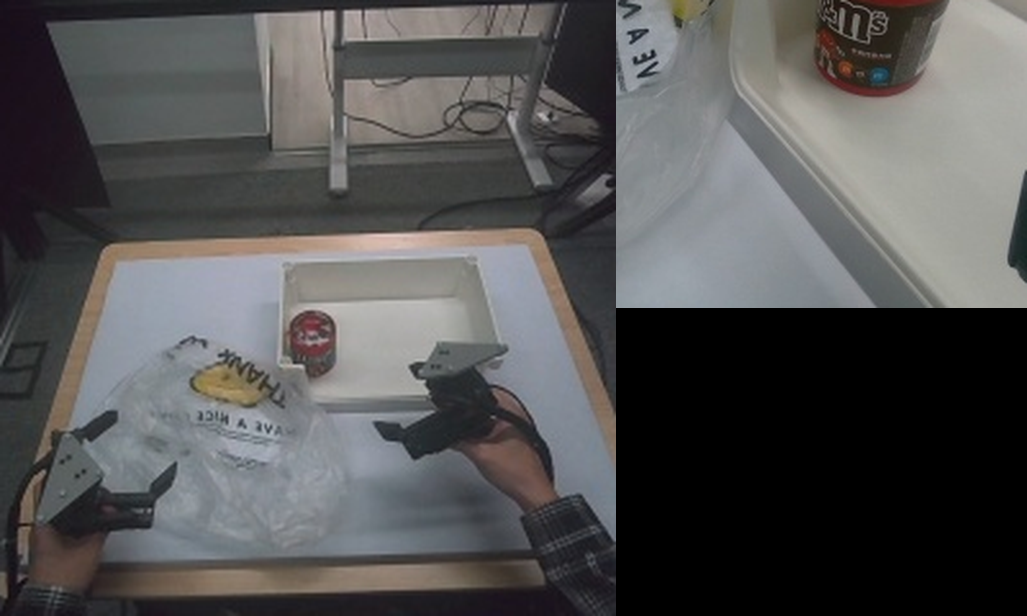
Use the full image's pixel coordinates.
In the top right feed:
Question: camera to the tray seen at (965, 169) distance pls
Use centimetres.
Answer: 21.2

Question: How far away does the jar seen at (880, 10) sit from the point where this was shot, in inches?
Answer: 7.5

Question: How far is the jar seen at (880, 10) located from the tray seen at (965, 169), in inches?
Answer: 3.4

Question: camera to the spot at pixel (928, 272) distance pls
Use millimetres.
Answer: 178

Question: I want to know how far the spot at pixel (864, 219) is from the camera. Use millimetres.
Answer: 161

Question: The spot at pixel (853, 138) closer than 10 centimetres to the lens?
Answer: no

